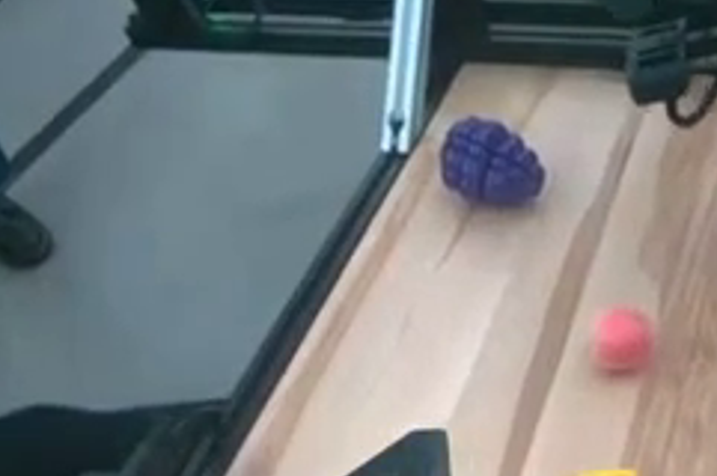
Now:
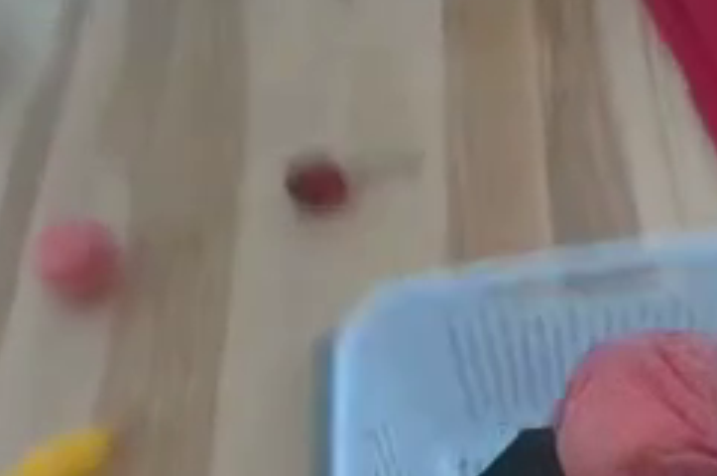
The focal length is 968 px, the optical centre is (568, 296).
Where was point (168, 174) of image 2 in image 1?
[688, 292]
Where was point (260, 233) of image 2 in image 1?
out of view
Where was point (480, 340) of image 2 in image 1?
out of view
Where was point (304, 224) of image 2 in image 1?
out of view
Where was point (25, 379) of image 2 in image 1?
[566, 422]
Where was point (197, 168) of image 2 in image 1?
[712, 292]
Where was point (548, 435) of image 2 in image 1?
on the gripper
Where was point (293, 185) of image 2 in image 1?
out of view
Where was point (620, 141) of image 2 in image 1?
out of view
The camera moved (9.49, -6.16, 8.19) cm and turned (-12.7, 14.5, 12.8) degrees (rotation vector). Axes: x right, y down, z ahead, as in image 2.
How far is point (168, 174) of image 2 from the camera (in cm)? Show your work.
Same point in image 1: (688, 292)
Lens distortion: small
Without the rotation = (688, 292) rotated by (12.7, -14.5, -12.8) degrees = (414, 75)
Disparity in x = 414 - 168 = 246 px
Pixels from centre = 414 - 568 = -154 px
Depth = (focal length × move right - pixels from centre × move ahead) / disparity = (968 × 9.49 - (-154) × 8.19) / 246 = (9186.32 - (-1261.26)) / 246 = 10447.58 / 246 = 42.5 cm
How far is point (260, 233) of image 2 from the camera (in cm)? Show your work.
Same point in image 1: out of view, so can't triangulate
Depth ≈ 40.2 cm
